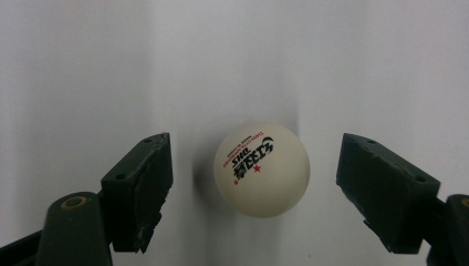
### How wide should I open the fingers to get around the ping-pong ball in metres? Format: JSON
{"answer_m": 0.04}

### Where along the depth axis is the ping-pong ball, counting from the camera in metres? Format: JSON
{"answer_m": 0.09}

